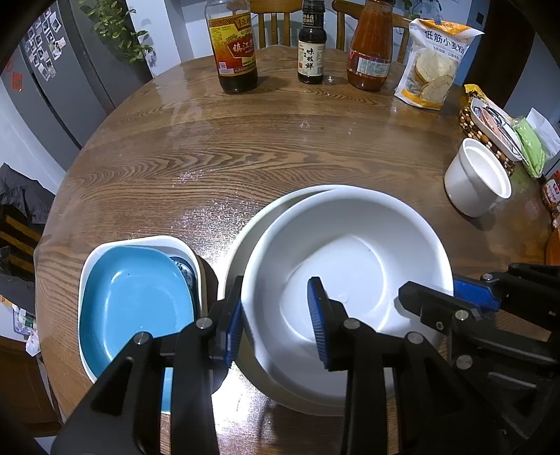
The distance from the camera to the blue plate at column 137, row 301 is 15.2 cm.
The distance from the camera to the white square dish at column 140, row 242 is 15.8 cm.
The distance from the camera to the wider white bowl at column 252, row 224 is 12.6 cm.
The distance from the camera to the big white bowl at column 350, row 266 is 14.2 cm.
The distance from the camera to pixel column 145, row 211 is 20.4 cm.
